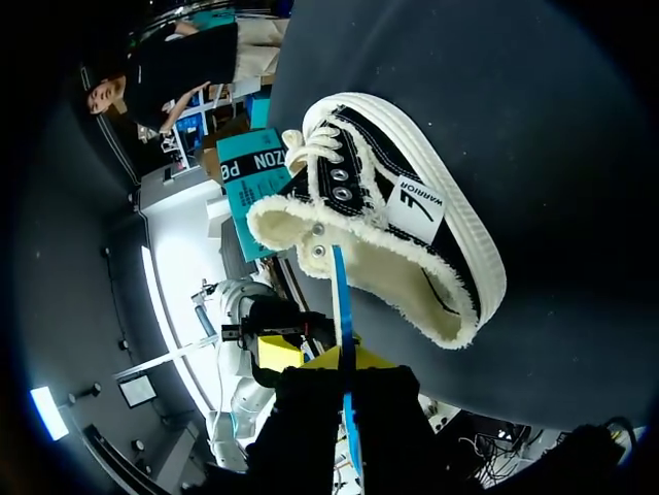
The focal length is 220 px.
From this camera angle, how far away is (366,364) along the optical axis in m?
0.086

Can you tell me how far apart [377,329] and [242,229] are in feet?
1.077

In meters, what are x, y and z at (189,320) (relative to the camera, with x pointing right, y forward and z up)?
(-1.922, 2.157, -0.729)

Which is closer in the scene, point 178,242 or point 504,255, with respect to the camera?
point 504,255

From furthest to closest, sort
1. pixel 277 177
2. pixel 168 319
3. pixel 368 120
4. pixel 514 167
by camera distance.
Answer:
pixel 168 319 → pixel 277 177 → pixel 368 120 → pixel 514 167

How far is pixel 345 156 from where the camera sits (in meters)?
0.136

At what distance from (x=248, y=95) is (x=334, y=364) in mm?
1651

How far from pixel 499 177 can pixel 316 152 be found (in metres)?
0.124

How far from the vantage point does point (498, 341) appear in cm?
14.0

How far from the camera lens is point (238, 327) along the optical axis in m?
0.214

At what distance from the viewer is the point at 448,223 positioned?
0.121 m

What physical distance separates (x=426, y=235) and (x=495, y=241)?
0.059 meters

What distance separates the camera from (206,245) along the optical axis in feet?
7.723

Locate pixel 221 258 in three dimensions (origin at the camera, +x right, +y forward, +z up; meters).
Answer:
(-1.543, 2.457, 0.048)

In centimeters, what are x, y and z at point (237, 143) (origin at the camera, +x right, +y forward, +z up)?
(-23.4, 38.7, 26.2)

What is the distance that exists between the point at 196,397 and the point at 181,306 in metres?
1.224

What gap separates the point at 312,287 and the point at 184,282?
2.481 meters

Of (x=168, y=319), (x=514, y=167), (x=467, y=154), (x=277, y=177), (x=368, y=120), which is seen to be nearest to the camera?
(x=514, y=167)

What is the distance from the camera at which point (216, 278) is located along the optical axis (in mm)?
2402

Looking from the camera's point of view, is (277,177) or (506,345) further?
(277,177)

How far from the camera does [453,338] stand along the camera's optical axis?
132 millimetres

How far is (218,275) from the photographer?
2.419 meters
